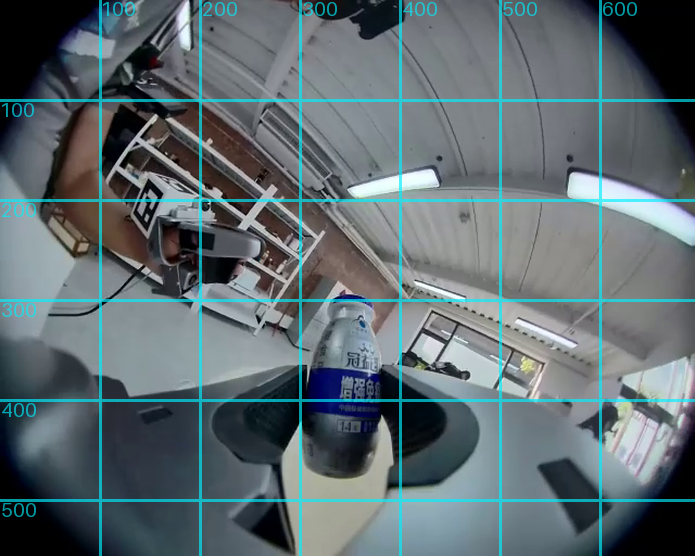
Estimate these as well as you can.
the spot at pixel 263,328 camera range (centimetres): 294
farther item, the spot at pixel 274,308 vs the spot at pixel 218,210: spot at pixel 274,308
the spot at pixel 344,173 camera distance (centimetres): 213
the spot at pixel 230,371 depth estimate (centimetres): 150
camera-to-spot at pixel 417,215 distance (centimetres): 231
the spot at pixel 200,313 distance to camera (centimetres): 192
